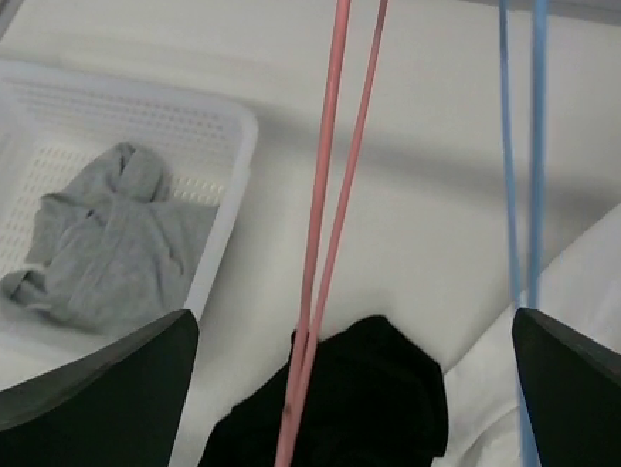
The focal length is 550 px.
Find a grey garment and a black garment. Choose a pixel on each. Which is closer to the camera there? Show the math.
Grey garment: pixel (118, 249), depth ≈ 51.3 cm
Black garment: pixel (373, 430), depth ≈ 46.6 cm
Compare the depths: 46.6 < 51.3
Closer: black garment
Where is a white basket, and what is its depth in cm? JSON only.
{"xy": [7, 131], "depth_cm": 61.3}
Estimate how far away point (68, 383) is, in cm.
9.4
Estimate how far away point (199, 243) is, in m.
0.536
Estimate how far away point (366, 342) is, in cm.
49.2
